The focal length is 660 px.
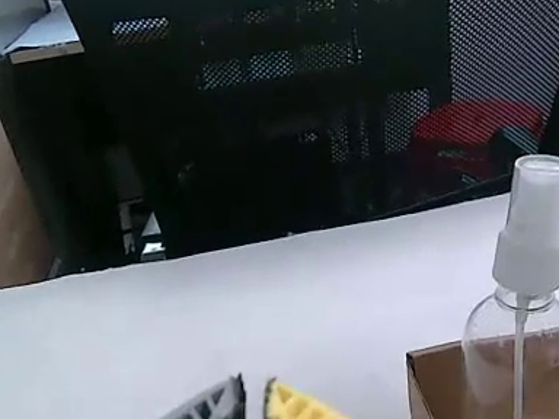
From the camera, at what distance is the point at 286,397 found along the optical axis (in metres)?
0.12

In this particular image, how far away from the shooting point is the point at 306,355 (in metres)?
0.38

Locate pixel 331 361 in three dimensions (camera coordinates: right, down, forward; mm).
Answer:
(30, 88, 374)

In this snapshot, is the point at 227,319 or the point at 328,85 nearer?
the point at 227,319

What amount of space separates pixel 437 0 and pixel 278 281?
280 mm

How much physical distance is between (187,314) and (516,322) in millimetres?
259

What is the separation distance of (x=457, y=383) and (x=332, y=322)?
0.12m

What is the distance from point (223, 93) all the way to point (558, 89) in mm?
329

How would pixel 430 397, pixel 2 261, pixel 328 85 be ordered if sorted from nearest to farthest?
pixel 430 397 < pixel 328 85 < pixel 2 261

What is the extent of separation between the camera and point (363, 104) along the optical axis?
619 millimetres

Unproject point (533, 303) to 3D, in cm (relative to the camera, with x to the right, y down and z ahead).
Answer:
(9.0, 3.3, 23.0)

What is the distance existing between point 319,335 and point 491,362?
6.76 inches

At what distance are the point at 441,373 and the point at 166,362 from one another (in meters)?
0.18

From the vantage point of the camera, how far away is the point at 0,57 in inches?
69.63

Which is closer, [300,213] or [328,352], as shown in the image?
[328,352]

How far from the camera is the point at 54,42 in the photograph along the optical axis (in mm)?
1753

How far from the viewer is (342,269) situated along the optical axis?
46.2 cm

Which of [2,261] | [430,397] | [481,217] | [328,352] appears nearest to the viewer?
[430,397]

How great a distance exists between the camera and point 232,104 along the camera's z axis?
23.85 inches

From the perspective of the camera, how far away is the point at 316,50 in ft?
1.92

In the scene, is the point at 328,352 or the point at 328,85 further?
the point at 328,85

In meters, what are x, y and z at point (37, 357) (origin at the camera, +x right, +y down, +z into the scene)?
(-0.157, 0.096, 0.424)

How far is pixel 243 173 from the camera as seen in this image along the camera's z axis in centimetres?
65.8
